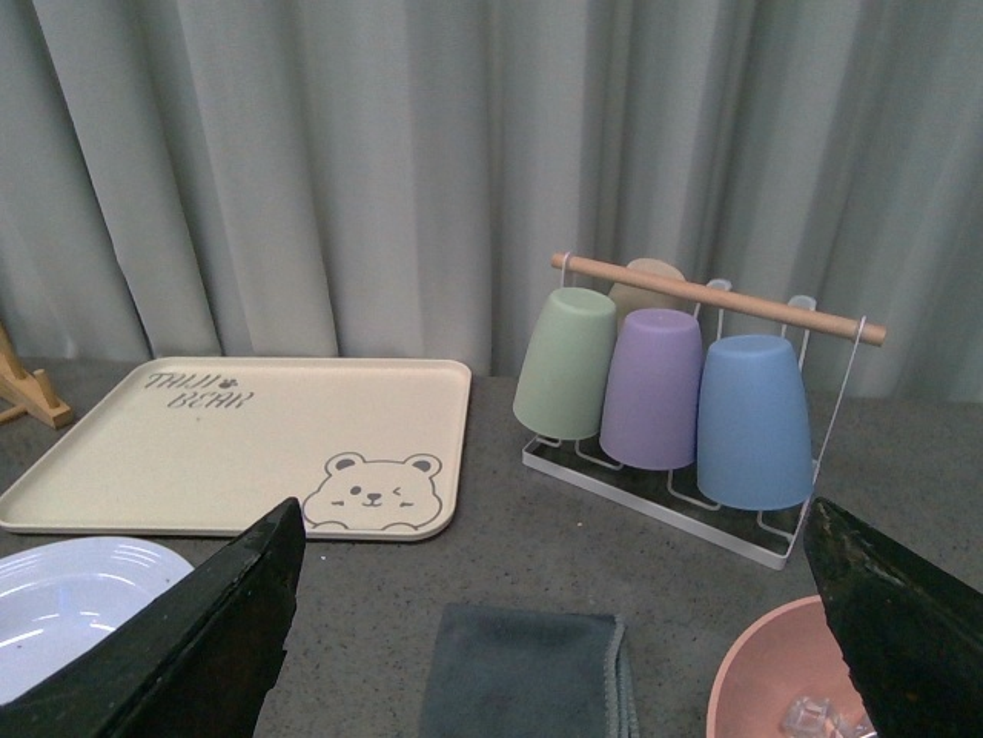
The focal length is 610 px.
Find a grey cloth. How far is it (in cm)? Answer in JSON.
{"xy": [513, 672], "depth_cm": 36.4}
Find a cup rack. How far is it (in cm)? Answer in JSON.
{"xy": [664, 495], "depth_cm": 49.8}
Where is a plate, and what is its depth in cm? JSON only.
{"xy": [69, 592], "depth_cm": 42.0}
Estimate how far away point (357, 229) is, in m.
0.63
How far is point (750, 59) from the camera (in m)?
0.56
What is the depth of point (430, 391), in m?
0.65
